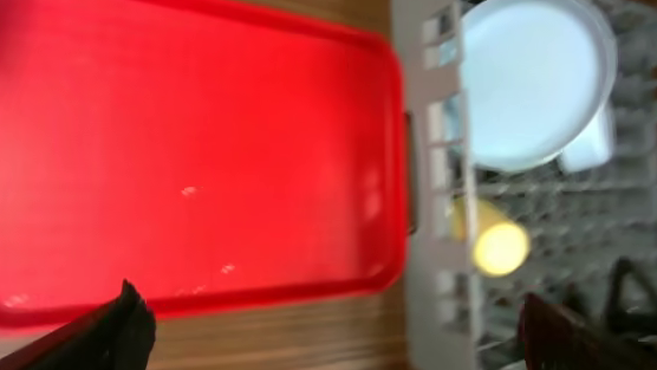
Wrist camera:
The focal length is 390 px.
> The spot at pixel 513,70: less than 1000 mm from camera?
Yep
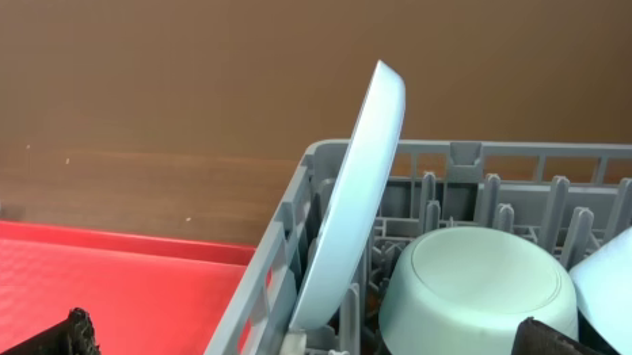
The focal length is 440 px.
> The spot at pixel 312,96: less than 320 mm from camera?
Nope
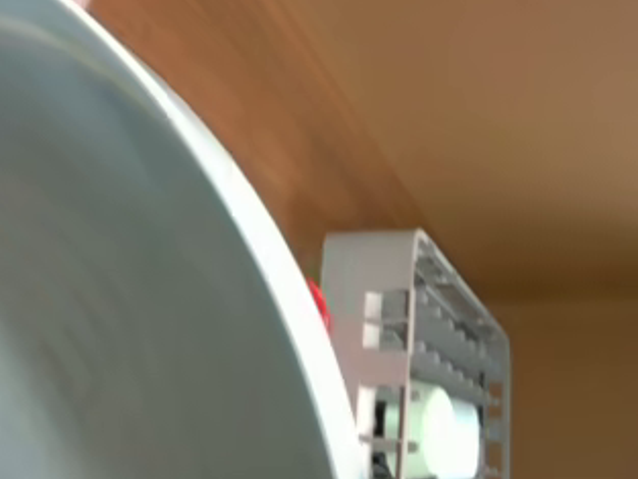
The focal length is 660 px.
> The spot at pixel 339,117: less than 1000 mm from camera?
Yep
